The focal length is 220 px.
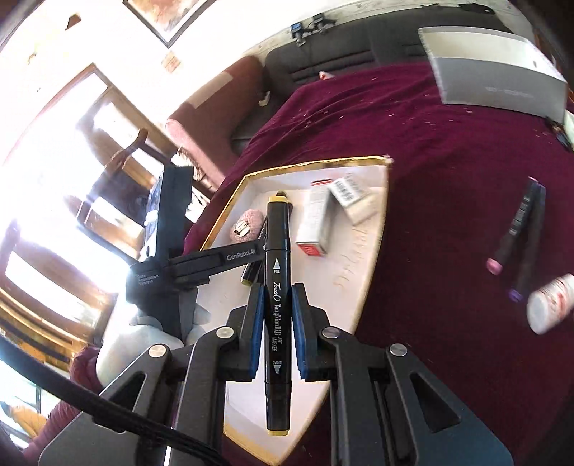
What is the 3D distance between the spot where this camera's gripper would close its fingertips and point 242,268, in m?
0.169

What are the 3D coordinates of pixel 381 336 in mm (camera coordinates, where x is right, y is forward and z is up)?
(90, 159, -86)

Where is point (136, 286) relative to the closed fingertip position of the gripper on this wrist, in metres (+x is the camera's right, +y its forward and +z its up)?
(-0.100, 0.003, 0.001)

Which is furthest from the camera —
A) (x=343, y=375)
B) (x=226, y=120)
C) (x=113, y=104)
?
(x=113, y=104)

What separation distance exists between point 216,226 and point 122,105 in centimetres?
323.9

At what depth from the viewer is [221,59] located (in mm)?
1480

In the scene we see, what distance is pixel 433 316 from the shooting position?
141 millimetres

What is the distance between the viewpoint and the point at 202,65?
5.174 ft

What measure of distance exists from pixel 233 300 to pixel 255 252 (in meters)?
0.120

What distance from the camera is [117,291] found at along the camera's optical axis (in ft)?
7.992

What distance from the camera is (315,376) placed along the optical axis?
61 mm

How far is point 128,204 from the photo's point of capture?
2.003ft

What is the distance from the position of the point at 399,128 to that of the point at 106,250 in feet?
2.657

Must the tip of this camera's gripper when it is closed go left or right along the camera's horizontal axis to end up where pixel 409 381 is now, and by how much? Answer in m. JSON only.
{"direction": "right", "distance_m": 0.040}

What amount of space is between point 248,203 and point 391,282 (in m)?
0.251

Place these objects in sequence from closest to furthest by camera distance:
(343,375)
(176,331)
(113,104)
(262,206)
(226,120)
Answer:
1. (343,375)
2. (176,331)
3. (262,206)
4. (226,120)
5. (113,104)

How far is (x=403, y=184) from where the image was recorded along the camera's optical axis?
225 mm

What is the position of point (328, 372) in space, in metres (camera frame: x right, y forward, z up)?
(0.018, 0.062, -0.045)

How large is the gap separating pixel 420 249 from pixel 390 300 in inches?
2.29

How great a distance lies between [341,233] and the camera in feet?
0.783

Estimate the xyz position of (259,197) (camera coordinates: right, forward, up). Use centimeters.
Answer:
(-2.7, 35.7, 6.2)

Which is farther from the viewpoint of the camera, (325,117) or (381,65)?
(381,65)

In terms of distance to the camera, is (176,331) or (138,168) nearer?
(176,331)

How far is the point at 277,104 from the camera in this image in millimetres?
1318

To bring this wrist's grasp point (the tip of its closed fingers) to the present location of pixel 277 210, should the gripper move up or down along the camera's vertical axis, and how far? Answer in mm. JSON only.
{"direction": "up", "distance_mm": 52}

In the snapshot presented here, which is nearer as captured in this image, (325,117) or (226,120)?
(325,117)

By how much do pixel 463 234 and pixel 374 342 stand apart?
0.134 m
